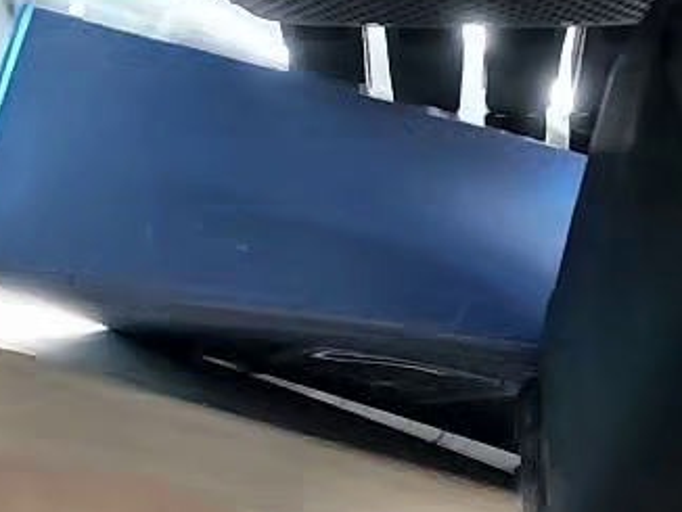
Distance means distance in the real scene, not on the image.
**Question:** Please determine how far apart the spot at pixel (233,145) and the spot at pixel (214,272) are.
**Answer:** 0.7 inches

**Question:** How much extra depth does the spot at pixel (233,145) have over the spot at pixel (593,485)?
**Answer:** 1.2 inches

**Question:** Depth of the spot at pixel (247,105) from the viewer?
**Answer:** 3.6 inches

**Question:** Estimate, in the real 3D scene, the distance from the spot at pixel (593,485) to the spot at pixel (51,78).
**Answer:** 3.3 inches

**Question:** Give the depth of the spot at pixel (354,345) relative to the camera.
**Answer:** 3.7 inches

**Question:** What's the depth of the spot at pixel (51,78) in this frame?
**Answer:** 3.6 inches

